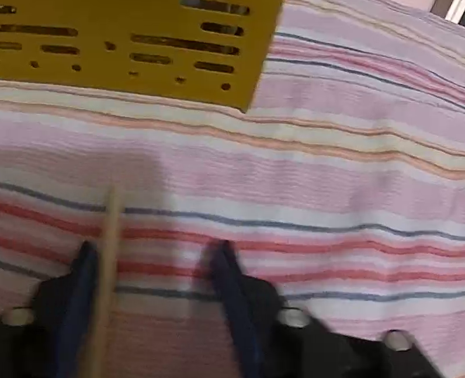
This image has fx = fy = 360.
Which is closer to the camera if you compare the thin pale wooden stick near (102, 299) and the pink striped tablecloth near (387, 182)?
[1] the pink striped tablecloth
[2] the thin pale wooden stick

2

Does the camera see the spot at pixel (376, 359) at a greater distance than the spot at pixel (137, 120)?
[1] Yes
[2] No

2

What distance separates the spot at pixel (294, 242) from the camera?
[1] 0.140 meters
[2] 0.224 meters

1

